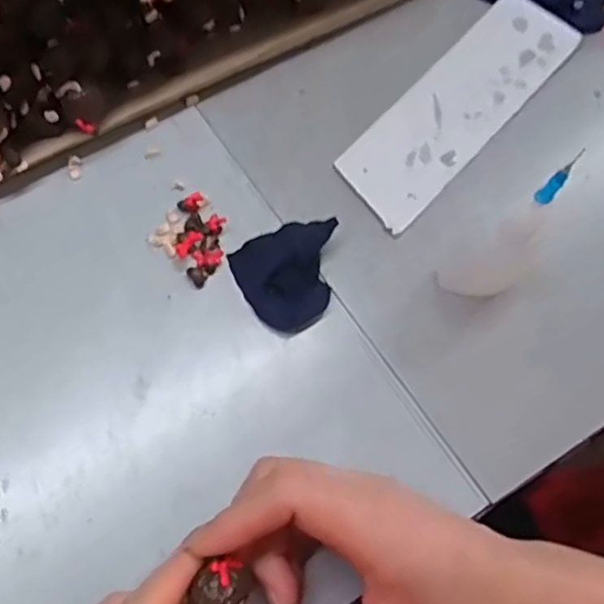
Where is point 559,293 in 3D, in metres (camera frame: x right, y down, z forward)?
(0.134, -0.003, 0.365)

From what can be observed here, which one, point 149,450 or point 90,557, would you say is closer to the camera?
point 90,557

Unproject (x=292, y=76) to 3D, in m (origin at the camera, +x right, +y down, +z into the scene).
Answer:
(-0.009, -0.137, 0.398)

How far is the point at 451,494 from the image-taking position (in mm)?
312

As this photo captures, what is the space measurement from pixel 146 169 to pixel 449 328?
186 mm

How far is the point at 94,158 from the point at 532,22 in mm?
285

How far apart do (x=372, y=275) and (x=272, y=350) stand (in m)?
0.069

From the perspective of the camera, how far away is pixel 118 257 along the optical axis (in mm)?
324

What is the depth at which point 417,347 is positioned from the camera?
13.32 inches

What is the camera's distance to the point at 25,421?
0.281 meters

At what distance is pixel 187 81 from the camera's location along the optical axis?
0.366 m

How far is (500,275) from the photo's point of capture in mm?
359

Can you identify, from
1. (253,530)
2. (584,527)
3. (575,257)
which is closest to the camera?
(253,530)

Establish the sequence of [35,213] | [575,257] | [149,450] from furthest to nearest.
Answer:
[575,257], [35,213], [149,450]

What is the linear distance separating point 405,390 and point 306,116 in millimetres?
172

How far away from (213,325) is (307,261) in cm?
5.8

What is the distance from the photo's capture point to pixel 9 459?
0.889 ft

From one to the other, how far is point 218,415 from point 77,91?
0.177m

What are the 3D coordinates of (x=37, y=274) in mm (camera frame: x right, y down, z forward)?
(-138, -15, 312)

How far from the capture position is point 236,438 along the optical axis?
30.0 centimetres

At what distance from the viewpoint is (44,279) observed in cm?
31.1

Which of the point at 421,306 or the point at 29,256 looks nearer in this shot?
the point at 29,256

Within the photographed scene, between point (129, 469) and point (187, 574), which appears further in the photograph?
point (129, 469)
